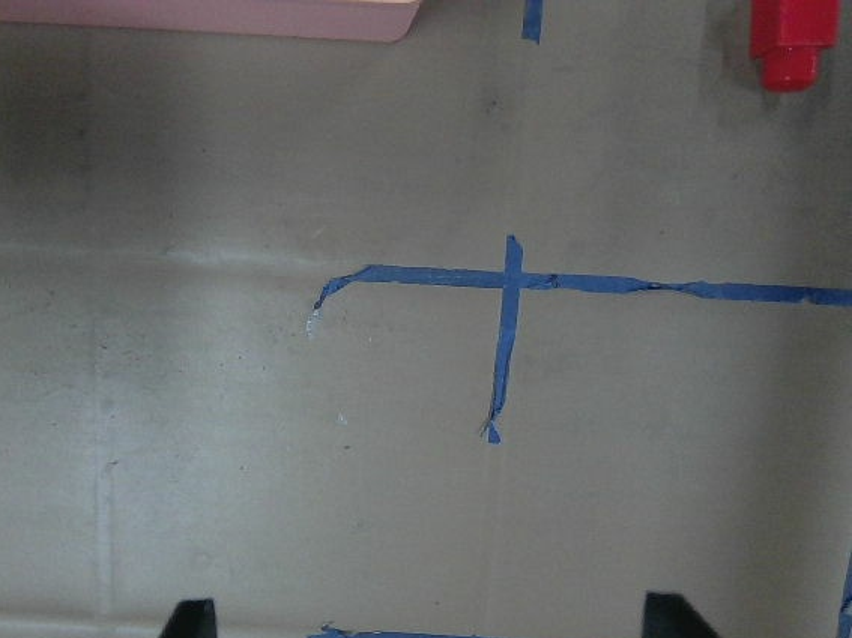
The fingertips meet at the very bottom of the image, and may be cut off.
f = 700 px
> How far apart are the fingertips and the red block at (x=791, y=36)?
36.8 cm
